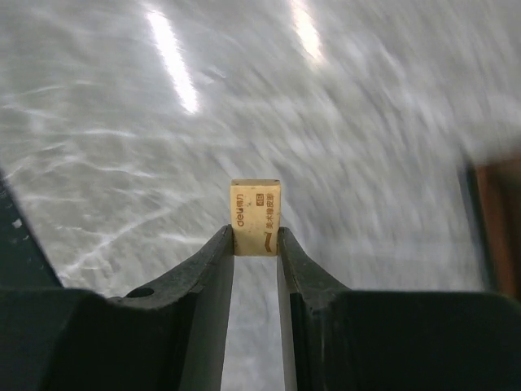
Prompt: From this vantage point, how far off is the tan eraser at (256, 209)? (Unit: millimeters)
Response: About 136 millimeters

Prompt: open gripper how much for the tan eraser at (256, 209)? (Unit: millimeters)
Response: About 21 millimeters

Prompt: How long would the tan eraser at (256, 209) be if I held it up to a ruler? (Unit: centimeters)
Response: About 3.4 centimeters

